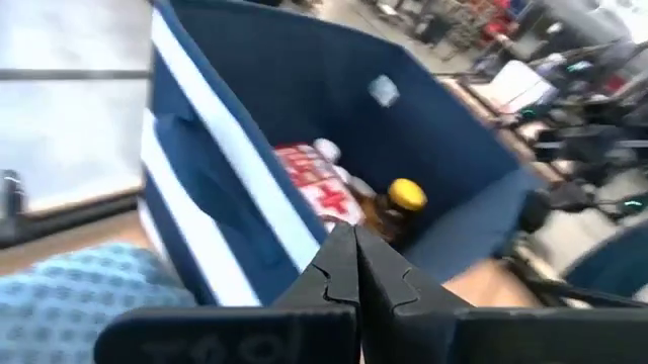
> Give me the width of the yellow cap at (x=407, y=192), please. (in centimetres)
About 5.8 centimetres, judging by the image.
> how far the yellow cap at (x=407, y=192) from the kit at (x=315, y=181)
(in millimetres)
Around 132 millimetres, point to point.
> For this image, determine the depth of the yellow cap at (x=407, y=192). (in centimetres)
It's roughly 46.7 centimetres from the lens.
